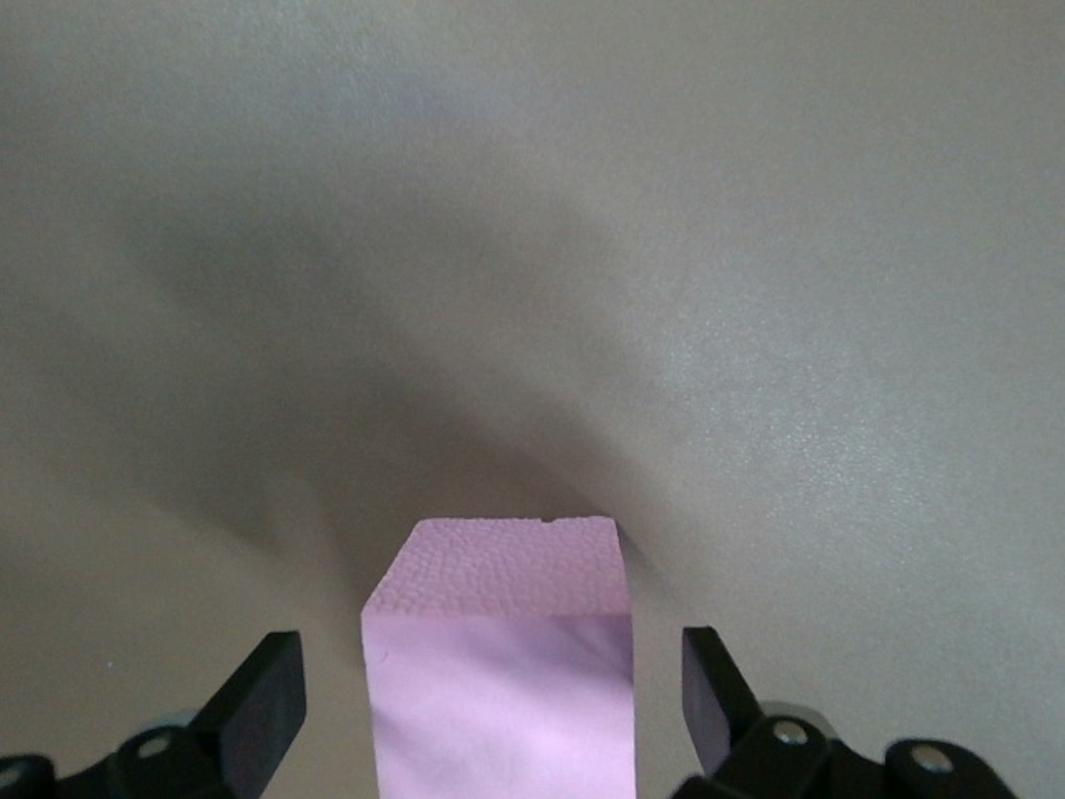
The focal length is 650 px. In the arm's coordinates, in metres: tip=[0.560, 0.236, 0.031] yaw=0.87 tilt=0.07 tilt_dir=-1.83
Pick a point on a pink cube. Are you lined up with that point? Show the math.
Pink cube: at (501, 668)
Where the gripper would land: (494, 636)
Gap right in the image ≈ 0.005 m
Gap up in the image ≈ 0.007 m (as if seen from straight overhead; perspective puts the point's pixel below the landing spot)
Image right, in the arm's axes = (cos(yaw), sin(yaw)) = (cos(0.87), sin(0.87)) = (0.645, 0.764)
Image up, in the arm's axes = (-sin(yaw), cos(yaw)) = (-0.764, 0.645)
Move = gap right × image right + gap up × image up = 0.005 × (0.645, 0.764) + 0.007 × (-0.764, 0.645) = (-0.002, 0.008) m
Goal = tip + move = (0.560, 0.236) + (-0.002, 0.008) = (0.558, 0.244) m
Distance to move = √((-0.002)² + 0.008²) = 0.008 m
Lined up (within 0.02 m)? 0.008 < 0.02, so yes
